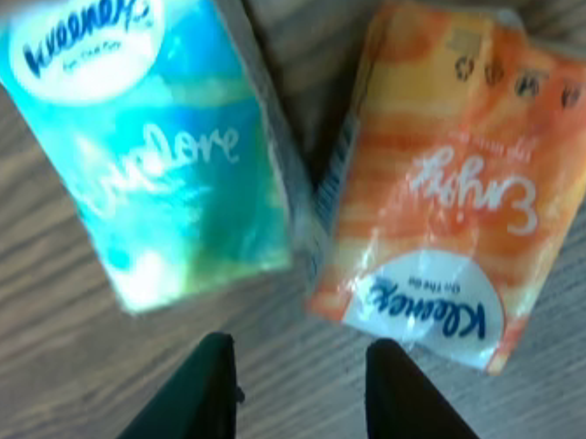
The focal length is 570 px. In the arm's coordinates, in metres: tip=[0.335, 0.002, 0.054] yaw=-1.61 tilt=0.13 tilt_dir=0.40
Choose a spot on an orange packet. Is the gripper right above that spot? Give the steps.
Orange packet: pixel (480, 121)
Where the gripper would land: (315, 263)
Offset right in the picture: about 0.033 m
Offset up in the picture: about 0.034 m
Picture right, in the arm's axes = (cos(yaw), sin(yaw)) = (cos(-1.61), sin(-1.61)) = (-0.039, -0.999)
Picture up, in the arm's axes = (-sin(yaw), cos(yaw)) = (0.999, -0.039)
Move = offset right * picture right + offset up * picture up = 0.033 * (-0.039, -0.999) + 0.034 * (0.999, -0.039) = (0.033, -0.034) m
Goal = tip + move = (0.335, 0.002) + (0.033, -0.034) = (0.368, -0.032) m
Length of the move = sqrt(0.033^2 + (-0.034)^2) = 0.047 m
Lined up (within 0.02 m)? 0.047 >= 0.02, so no
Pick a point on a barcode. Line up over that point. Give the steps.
Barcode: pixel (329, 195)
Where the gripper would land: (315, 263)
Offset right in the picture: about 0.003 m
Offset up in the picture: about 0.014 m
Picture right, in the arm's axes = (cos(yaw), sin(yaw)) = (cos(-1.61), sin(-1.61)) = (-0.039, -0.999)
Picture up, in the arm's axes = (-sin(yaw), cos(yaw)) = (0.999, -0.039)
Move = offset right * picture right + offset up * picture up = 0.003 * (-0.039, -0.999) + 0.014 * (0.999, -0.039) = (0.014, -0.004) m
Goal = tip + move = (0.335, 0.002) + (0.014, -0.004) = (0.349, -0.002) m
Length of the move = sqrt(0.014^2 + (-0.004)^2) = 0.015 m
Lined up before moving (within 0.02 m)? 0.015 < 0.02, so yes
